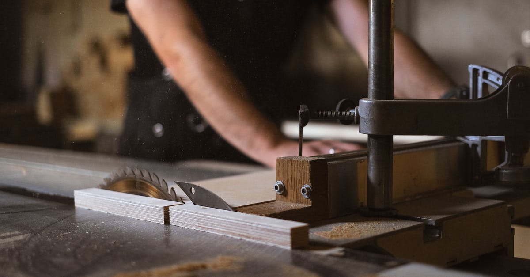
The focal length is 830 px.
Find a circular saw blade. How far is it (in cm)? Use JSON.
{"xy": [139, 184], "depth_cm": 160.3}
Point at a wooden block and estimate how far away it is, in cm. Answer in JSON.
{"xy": [241, 225], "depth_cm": 133.5}
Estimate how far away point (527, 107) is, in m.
1.405
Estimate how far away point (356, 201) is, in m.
1.514
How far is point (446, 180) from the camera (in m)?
1.737
